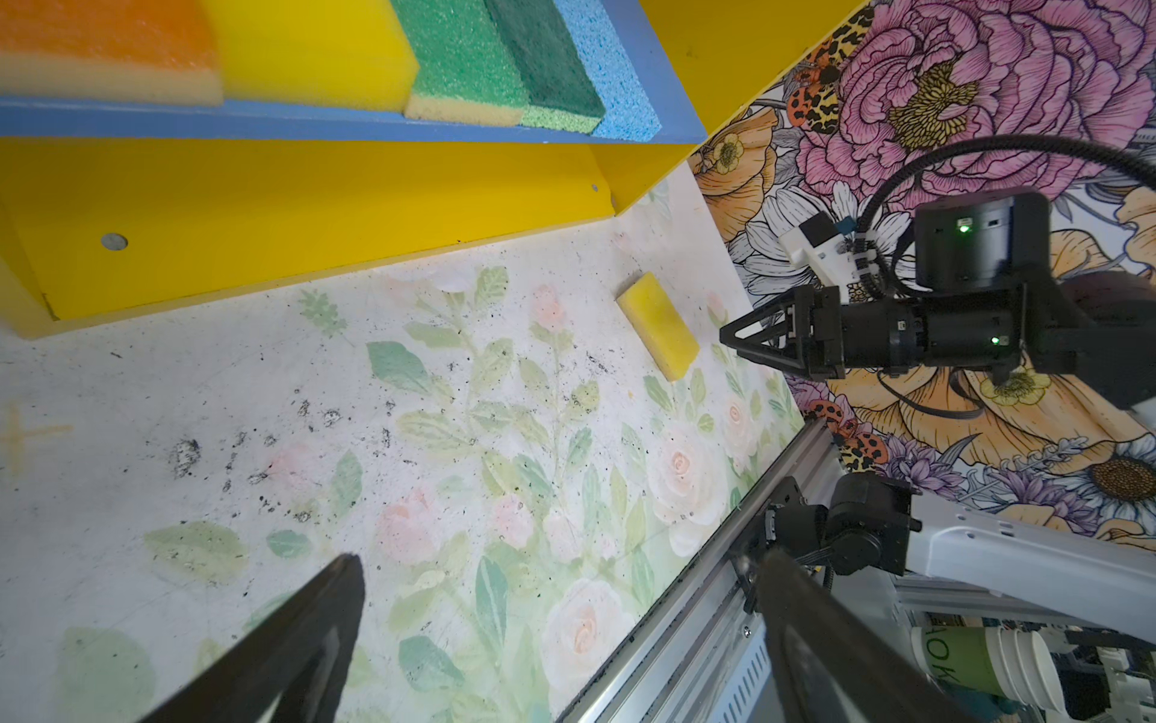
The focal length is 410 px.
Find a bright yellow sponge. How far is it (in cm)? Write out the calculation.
Position in the image: (303, 51)
Edges: (220, 56), (413, 56)
Apparent span = 413 - 220 = 193 px
Real span ≈ 6.8 cm
Depth = focal length · real span / apparent span = 410 · 6.8 / 193 = 14.4 cm
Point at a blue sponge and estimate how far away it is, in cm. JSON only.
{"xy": [632, 118], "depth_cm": 30.0}
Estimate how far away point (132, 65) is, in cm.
11.9
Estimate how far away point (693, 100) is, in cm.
42.9
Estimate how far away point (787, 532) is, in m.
0.475
